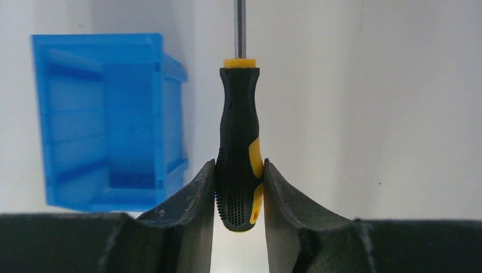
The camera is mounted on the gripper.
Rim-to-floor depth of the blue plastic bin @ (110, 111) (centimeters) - 11.2 centimeters
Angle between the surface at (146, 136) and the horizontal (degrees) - 1 deg
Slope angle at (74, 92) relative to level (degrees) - 88 deg
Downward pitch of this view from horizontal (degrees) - 82 deg
